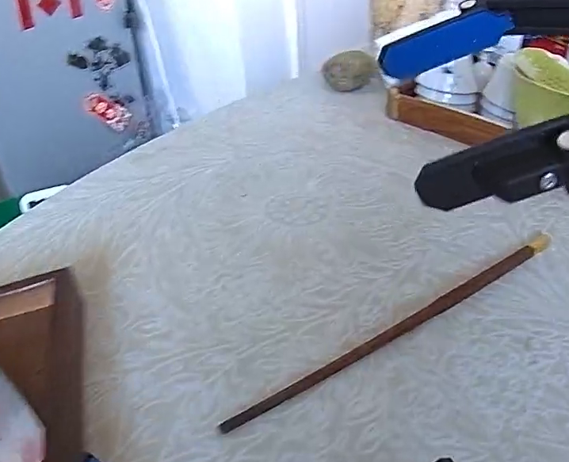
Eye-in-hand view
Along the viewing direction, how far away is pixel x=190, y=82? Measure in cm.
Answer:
97.3
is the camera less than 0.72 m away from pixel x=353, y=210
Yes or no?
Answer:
Yes
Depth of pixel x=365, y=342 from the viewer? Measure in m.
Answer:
0.237
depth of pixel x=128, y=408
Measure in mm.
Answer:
209
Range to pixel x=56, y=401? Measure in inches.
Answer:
7.1
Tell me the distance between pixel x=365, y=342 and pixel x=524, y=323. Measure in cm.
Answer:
9.2
